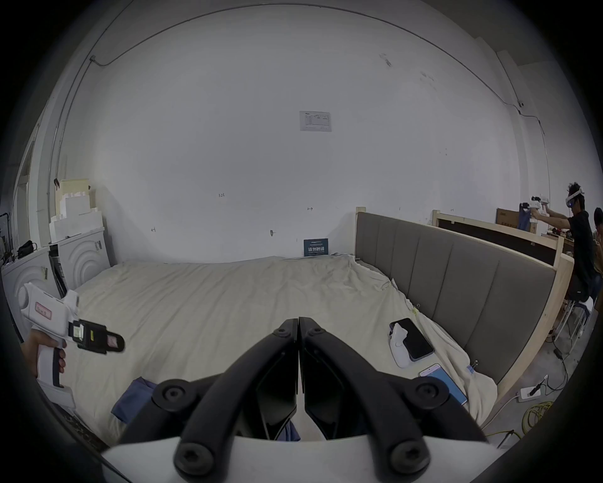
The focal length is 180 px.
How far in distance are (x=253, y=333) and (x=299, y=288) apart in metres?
0.32

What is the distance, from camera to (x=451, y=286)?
1.246ft

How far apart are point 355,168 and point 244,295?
1.09 m

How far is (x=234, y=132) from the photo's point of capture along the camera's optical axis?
1.03 metres

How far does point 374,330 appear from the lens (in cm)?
47.5

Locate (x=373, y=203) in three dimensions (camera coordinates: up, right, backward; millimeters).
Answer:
(287, 533, -1247)

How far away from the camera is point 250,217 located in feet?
3.86

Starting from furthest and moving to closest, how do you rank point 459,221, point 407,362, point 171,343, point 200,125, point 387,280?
point 459,221
point 200,125
point 387,280
point 171,343
point 407,362

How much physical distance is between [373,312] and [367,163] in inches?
41.39

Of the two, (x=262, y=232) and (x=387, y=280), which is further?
(x=262, y=232)

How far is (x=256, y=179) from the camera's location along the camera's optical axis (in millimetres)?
1124

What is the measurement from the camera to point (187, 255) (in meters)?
1.18

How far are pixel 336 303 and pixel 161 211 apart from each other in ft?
4.47

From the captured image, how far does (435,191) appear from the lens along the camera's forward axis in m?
1.28

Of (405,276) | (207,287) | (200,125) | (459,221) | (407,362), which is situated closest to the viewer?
(407,362)

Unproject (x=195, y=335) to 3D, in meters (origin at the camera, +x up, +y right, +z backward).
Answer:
(-0.302, -0.343, -0.459)

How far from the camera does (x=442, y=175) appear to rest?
125.2 centimetres

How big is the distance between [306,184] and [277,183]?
7.59 inches

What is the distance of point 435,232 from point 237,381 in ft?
2.04

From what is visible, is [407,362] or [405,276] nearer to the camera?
[407,362]

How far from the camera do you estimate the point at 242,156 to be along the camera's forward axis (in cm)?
107.6

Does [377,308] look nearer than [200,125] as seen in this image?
Yes

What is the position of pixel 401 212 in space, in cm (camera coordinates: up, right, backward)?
(23.7, 80.3, -129.0)
